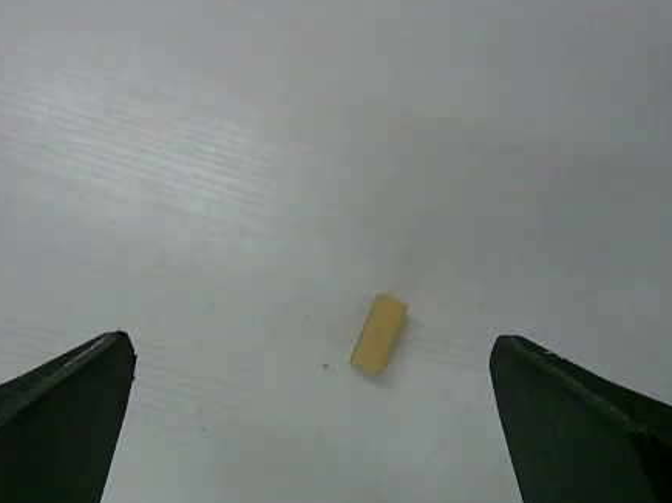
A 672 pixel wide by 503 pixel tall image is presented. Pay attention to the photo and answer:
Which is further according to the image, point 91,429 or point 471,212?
point 471,212

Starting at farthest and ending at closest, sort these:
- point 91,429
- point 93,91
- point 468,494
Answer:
point 93,91 → point 468,494 → point 91,429

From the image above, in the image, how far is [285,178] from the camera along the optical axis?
0.947ft

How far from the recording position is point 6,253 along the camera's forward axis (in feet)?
0.91

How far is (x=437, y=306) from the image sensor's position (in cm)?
28.2

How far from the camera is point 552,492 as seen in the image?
0.11 metres

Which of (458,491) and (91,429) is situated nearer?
(91,429)

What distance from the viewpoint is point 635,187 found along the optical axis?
0.29 metres

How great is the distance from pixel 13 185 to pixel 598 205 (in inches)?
10.96

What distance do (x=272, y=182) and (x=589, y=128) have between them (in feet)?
0.51

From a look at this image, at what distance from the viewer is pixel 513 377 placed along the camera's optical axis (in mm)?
133

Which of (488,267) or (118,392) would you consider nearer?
(118,392)

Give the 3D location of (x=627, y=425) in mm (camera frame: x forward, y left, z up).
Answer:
(88, -42, -25)

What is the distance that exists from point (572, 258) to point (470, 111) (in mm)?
84

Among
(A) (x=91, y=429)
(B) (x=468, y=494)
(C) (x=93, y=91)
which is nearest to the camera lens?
(A) (x=91, y=429)

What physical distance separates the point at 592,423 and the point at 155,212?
0.757 feet

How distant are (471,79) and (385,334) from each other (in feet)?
0.44

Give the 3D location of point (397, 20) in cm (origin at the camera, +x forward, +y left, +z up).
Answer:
(30.3, -3.0, 11.4)

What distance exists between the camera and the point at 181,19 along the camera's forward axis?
0.982ft

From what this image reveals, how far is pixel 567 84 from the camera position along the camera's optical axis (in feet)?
0.99

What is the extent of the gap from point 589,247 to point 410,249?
0.08m

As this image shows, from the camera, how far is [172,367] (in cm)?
27.3

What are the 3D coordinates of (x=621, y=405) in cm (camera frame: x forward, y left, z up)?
(9.6, -4.5, -2.4)
